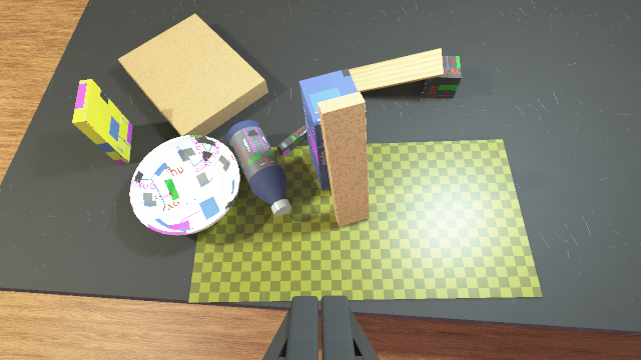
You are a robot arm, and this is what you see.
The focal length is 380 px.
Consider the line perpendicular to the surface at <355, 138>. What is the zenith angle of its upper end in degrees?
75

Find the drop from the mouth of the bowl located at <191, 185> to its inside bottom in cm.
4.8

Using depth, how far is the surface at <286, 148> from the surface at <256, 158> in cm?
7.5

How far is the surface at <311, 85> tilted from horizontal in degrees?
0

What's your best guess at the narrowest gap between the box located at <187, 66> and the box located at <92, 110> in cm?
5.7

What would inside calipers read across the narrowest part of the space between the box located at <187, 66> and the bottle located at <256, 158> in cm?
5.7

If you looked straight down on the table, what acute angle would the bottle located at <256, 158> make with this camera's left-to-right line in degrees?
63

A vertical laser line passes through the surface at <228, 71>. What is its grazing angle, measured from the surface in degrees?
90

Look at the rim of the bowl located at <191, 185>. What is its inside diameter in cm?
17.0

